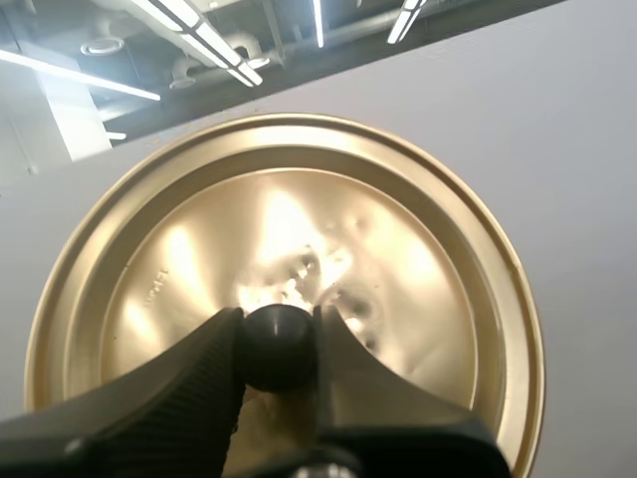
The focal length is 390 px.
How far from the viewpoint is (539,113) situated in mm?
375

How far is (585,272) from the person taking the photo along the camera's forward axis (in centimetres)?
39.9

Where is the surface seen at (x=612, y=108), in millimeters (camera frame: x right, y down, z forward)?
(277, -125, 369)

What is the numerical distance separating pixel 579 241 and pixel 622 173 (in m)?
0.08

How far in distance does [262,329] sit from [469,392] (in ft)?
0.26

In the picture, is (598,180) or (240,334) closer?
(240,334)

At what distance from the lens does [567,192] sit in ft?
1.26

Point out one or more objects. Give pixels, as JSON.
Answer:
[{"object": "golden lid", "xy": [398, 270]}]

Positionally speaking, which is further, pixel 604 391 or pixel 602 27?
pixel 604 391

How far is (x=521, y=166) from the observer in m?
0.38

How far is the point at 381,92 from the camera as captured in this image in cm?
39.3

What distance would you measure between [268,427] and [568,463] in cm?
42.7

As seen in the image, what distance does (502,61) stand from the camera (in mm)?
373

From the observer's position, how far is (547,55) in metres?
0.37

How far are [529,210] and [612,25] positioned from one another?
186mm

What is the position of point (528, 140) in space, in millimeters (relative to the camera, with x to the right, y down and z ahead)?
(200, -96, 380)

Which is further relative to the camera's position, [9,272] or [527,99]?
[9,272]

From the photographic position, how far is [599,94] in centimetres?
36.8
